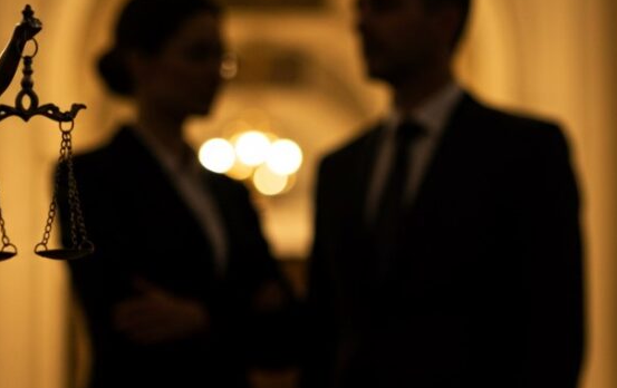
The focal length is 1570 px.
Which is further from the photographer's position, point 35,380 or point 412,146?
point 35,380

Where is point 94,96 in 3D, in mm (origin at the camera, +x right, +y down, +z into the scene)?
(-2280, -1039, 16668)

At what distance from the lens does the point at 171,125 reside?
329 cm

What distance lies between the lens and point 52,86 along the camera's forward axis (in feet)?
41.1

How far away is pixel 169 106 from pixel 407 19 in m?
0.53

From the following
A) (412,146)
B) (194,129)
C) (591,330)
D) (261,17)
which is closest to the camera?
(412,146)

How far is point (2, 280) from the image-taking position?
481 inches

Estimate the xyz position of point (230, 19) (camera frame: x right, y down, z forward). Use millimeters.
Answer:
(-914, -2040, 18376)

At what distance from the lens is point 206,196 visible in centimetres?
328

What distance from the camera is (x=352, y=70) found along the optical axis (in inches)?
843

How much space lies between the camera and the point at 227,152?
1883 centimetres

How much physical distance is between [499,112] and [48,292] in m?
9.50

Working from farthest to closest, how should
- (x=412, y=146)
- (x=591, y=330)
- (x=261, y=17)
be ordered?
1. (x=261, y=17)
2. (x=591, y=330)
3. (x=412, y=146)

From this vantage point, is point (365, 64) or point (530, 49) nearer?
point (365, 64)

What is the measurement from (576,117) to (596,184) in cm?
55

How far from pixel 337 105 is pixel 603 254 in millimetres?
11329

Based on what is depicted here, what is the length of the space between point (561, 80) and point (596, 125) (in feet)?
1.45

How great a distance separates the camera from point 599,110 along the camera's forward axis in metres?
12.4

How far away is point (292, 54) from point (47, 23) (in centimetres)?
930

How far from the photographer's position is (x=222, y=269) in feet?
10.6

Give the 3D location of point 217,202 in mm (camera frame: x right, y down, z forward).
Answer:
(-192, 18, 3286)

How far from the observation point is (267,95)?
24.0 m
